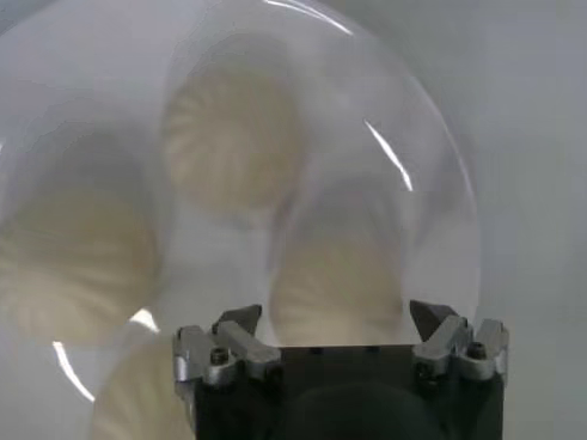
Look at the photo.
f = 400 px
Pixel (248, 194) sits 23.9 cm from the camera.
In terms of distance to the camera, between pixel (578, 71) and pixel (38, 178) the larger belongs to pixel (578, 71).
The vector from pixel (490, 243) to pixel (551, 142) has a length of 9.0 cm.
